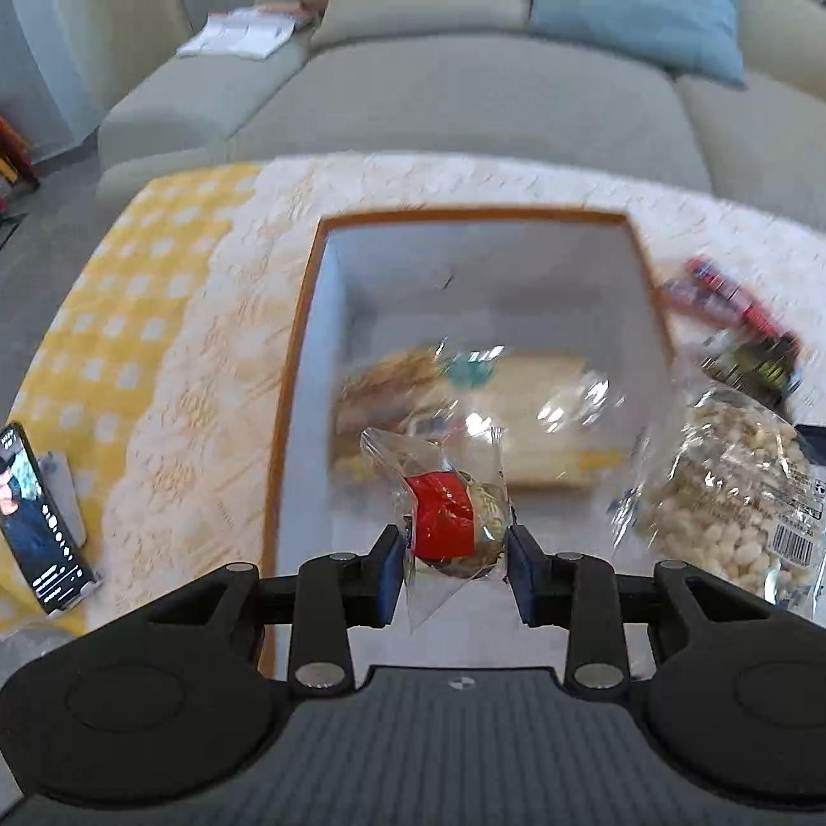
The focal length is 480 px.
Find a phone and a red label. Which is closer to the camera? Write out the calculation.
Phone: pixel (71, 575), depth ≈ 27.1 cm
Red label: pixel (445, 523), depth ≈ 13.0 cm
Compare the depths: 13.0 < 27.1
Closer: red label
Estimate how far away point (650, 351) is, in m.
0.272
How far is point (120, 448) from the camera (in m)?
0.346
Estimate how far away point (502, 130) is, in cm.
53.3
